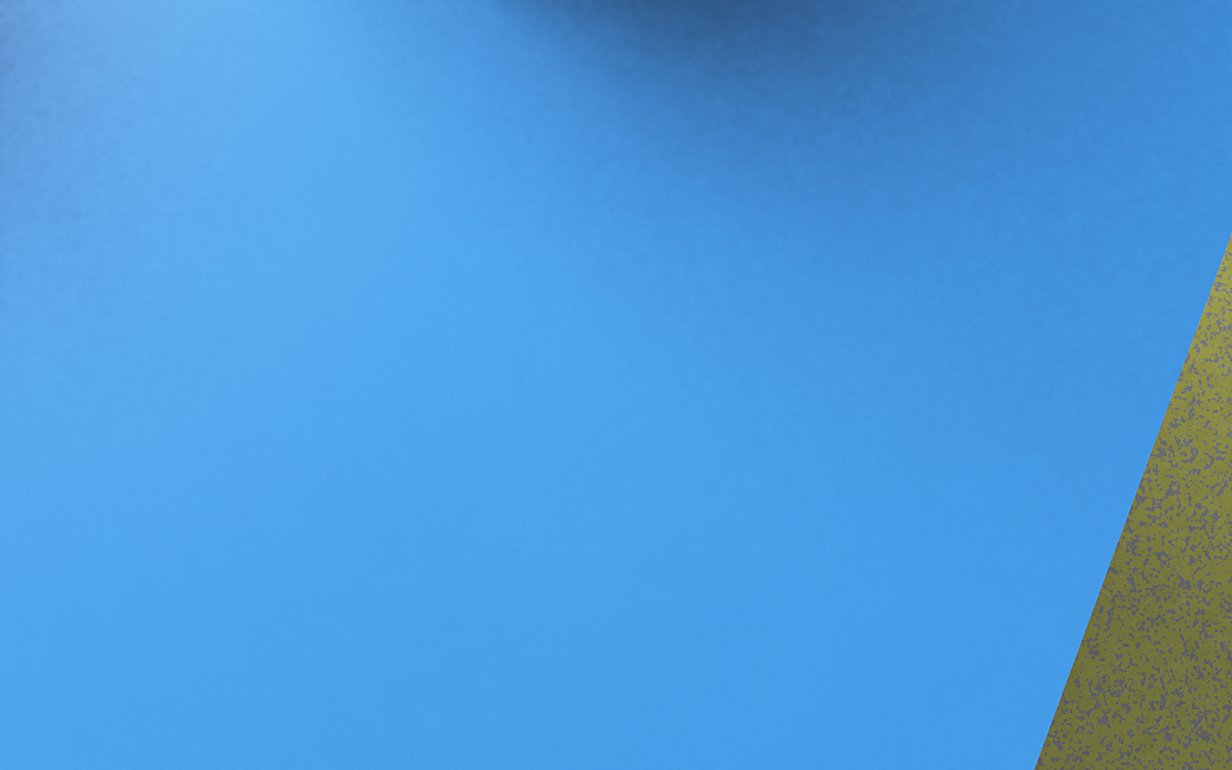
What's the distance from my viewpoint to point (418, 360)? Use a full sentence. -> Point (418, 360) is at a depth of 220mm.
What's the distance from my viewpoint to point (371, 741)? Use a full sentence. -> Point (371, 741) is at a depth of 215mm.
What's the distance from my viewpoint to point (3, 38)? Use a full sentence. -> Point (3, 38) is at a depth of 225mm.
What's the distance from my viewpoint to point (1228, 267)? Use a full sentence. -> Point (1228, 267) is at a depth of 534mm.
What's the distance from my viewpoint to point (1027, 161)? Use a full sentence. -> Point (1027, 161) is at a depth of 222mm.
